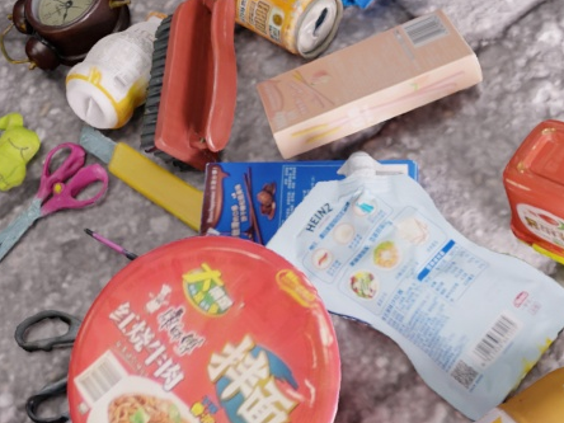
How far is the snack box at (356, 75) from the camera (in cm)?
88.4
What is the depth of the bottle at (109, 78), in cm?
96.4
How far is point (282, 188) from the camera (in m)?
0.841
